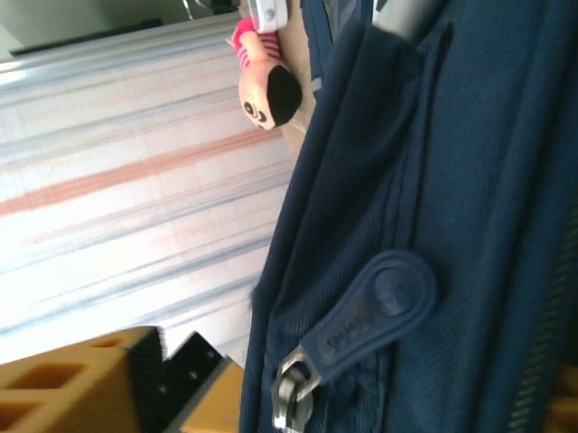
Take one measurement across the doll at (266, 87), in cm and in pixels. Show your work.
Real size ≈ 16.8 cm
Endpoints: (238, 24), (283, 123)
Apparent size = √((283 - 238)² + (123 - 24)²) = 109 px
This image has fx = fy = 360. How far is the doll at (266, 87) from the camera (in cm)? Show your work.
Distance = focal length · real size / apparent size = 360 · 16.8 / 109 = 55.5 cm
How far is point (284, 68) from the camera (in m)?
0.55
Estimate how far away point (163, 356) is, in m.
0.10
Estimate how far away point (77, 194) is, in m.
0.71
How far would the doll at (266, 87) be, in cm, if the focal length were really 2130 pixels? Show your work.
Distance = focal length · real size / apparent size = 2130 · 16.8 / 109 = 328.3 cm
